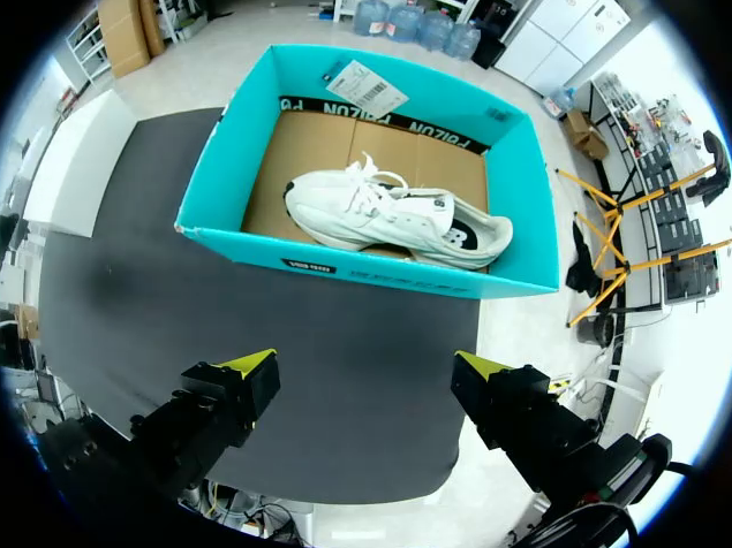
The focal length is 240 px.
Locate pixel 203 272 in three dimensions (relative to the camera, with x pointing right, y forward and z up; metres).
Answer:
(-0.242, 0.306, 0.001)

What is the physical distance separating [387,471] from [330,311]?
0.959 feet

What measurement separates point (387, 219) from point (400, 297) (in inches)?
5.23

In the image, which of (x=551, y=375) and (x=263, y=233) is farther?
(x=551, y=375)

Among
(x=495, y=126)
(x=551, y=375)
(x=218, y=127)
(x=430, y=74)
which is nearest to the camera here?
(x=218, y=127)

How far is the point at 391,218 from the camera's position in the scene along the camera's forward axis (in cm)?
25.2

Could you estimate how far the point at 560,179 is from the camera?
4.886 ft

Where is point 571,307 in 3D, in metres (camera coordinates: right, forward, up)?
(1.531, 1.334, -0.264)

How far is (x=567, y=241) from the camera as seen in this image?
1407 mm

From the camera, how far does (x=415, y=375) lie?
0.336m

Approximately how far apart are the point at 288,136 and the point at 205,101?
159.8cm

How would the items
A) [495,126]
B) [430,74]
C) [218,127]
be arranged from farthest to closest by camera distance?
1. [495,126]
2. [430,74]
3. [218,127]

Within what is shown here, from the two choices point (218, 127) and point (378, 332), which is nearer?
point (218, 127)

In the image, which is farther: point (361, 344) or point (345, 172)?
point (361, 344)

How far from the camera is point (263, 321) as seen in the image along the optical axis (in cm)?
31.3

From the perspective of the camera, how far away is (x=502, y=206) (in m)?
0.342

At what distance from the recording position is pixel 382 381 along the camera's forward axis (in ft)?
1.073

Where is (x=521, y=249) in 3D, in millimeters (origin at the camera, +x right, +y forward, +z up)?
(218, 292, 34)

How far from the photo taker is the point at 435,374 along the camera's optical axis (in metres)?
0.340

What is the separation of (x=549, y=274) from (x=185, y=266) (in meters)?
0.506

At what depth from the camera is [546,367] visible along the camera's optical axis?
1240 millimetres

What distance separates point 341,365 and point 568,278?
185.0 centimetres

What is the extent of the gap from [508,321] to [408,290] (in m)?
1.191
